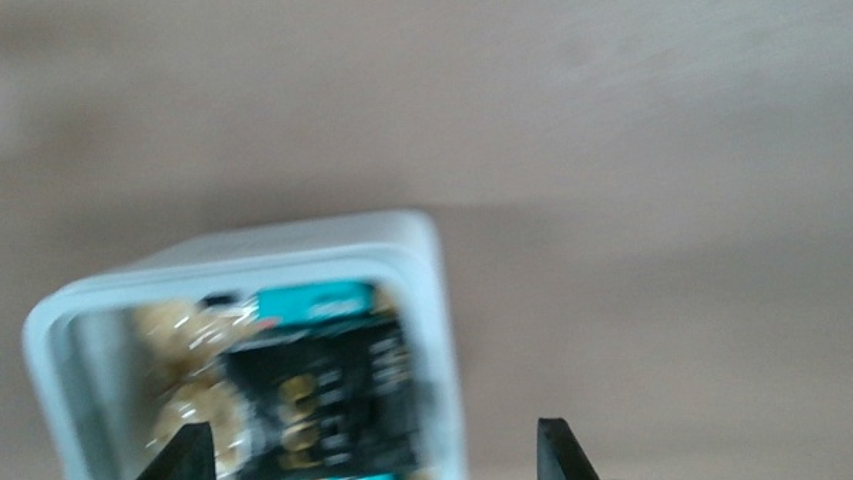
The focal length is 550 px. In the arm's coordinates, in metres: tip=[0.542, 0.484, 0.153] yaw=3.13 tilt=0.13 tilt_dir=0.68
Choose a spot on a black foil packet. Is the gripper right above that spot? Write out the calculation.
Black foil packet: at (326, 388)
Where the gripper would land: (392, 375)
Offset right in the picture ≈ -0.025 m
Offset up in the picture ≈ -0.006 m
Picture right, in the arm's axes = (cos(yaw), sin(yaw)) = (cos(3.13), sin(3.13)) = (-1.000, 0.012)
Picture up, in the arm's axes = (-sin(yaw), cos(yaw)) = (-0.012, -1.000)
Move = offset right × picture right + offset up × picture up = -0.025 × (-1.000, 0.012) + (-0.006) × (-0.012, -1.000) = (0.025, 0.006) m
Target = tip + move = (0.542, 0.484) + (0.025, 0.006) = (0.567, 0.490) m
Length of the move = √(0.025² + 0.006²) = 0.026 m
Lined up (within 0.02 m)? 0.026 ≥ 0.02, so no
